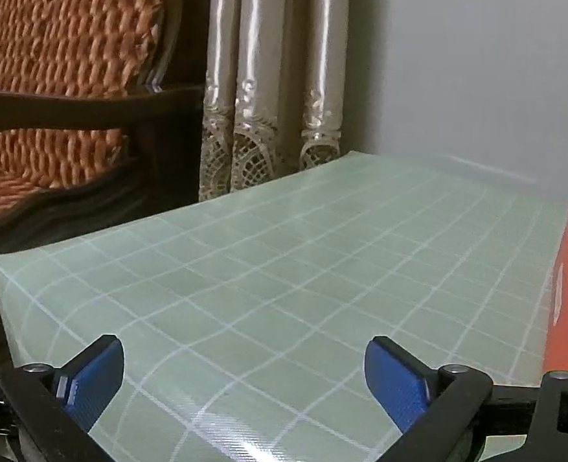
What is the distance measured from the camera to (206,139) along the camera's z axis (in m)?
0.720

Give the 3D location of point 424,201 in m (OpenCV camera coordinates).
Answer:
(0.154, -0.032, 0.515)

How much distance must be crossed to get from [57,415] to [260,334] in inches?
7.63

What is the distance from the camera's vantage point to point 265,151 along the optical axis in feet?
2.310

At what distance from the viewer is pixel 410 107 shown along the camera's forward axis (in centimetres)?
70.6

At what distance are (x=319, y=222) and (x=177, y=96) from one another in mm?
413

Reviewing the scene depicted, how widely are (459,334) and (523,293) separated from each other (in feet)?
0.295

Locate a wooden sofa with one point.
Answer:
[37, 91]

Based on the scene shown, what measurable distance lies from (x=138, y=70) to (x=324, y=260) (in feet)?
1.886

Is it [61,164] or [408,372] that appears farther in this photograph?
[61,164]

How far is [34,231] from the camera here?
65.6cm

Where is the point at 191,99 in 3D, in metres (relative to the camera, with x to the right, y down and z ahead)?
(-0.146, -0.210, 0.745)

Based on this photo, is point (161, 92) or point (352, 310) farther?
point (161, 92)

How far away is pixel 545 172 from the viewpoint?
0.598 m

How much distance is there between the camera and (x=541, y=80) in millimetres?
571

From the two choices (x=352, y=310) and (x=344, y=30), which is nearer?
(x=352, y=310)

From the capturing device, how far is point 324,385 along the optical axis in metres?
0.229

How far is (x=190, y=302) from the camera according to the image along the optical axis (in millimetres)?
287
